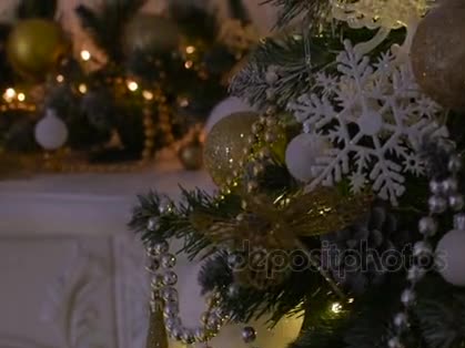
the white snowflake ornament near (369, 123) to the gold glitter ball ornament near (229, 147) dist (cm):
19
the spot at (393, 178) ↔ the spot at (334, 187) distance (cm):
6
spatial distance the spot at (371, 197) to the spot at (306, 146) (cm):
7
the gold glitter ball ornament near (229, 147) depth (from camera) (cm):
128
the white snowflake ornament near (369, 123) camera distance (cm):
113
depth to the spot at (306, 146) (cm):
116
lens-to-spot at (334, 187) distance (cm):
116
